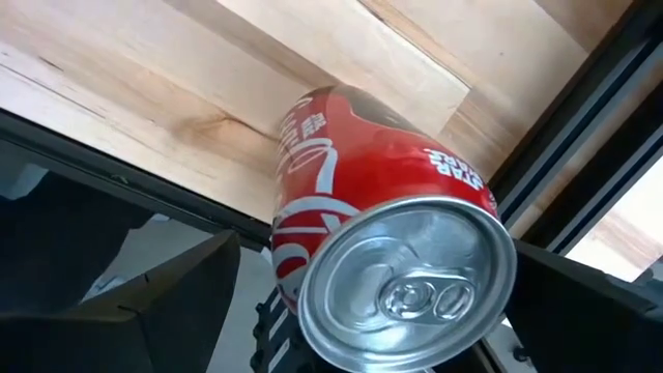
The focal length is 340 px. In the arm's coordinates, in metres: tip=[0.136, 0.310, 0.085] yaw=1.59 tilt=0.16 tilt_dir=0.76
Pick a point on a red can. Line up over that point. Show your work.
Red can: at (383, 249)
Spot straight below the gripper: (370, 243)
Offset right in the image ≈ -0.004 m
Offset up in the image ≈ 0.020 m
Image right, in the arm's axes = (cos(yaw), sin(yaw)) = (cos(1.59), sin(1.59)) = (-0.019, 1.000)
Image up, in the arm's axes = (-sin(yaw), cos(yaw)) = (-1.000, -0.019)
Move = offset right × image right + offset up × image up = -0.004 × (-0.019, 1.000) + 0.020 × (-1.000, -0.019) = (-0.020, -0.004) m
Goal = tip + move = (0.136, 0.310) + (-0.020, -0.004) = (0.116, 0.306) m
Distance to move = √((-0.020)² + (-0.004)²) = 0.02040 m
Already lined up (within 0.02 m)? 0.02040 ≥ 0.02, so no
